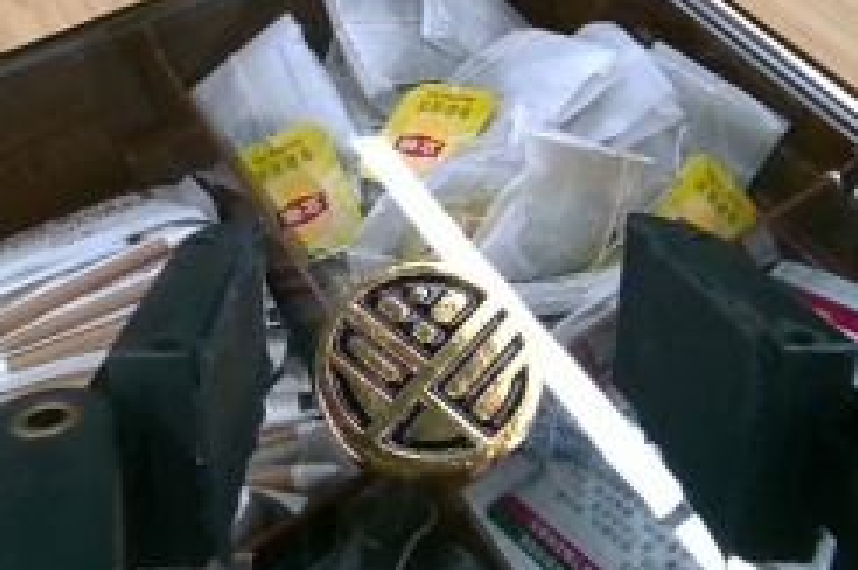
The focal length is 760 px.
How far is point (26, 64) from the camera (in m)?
0.18
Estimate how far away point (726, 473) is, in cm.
7.7
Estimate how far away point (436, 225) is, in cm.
16.4
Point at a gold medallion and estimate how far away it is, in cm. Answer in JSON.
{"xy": [425, 379], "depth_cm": 10.7}
